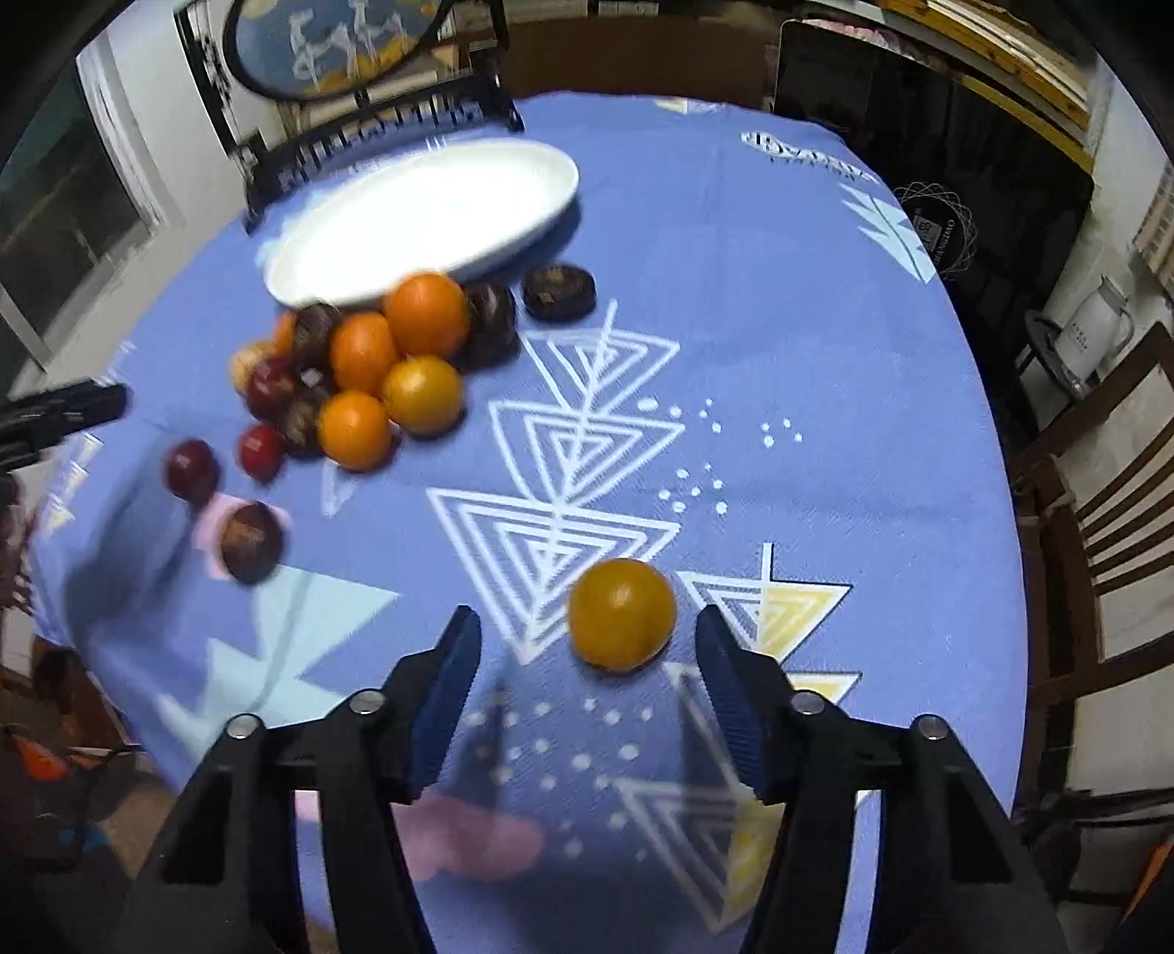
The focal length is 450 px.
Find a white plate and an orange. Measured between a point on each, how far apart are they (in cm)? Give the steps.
White plate: at (454, 210), depth ≈ 30.3 cm
Orange: at (621, 614), depth ≈ 13.1 cm
Difference across the image ≈ 29.6 cm
Depth difference = 30.3 − 13.1 = 17.2 cm
Total distance = √(difference across the image² + depth difference²) = √(29.6² + 17.2²) = 34.2 cm
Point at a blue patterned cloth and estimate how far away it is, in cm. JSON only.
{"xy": [764, 415], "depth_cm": 19.8}
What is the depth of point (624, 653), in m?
0.132
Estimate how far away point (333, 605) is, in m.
0.167
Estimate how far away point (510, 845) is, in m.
0.120
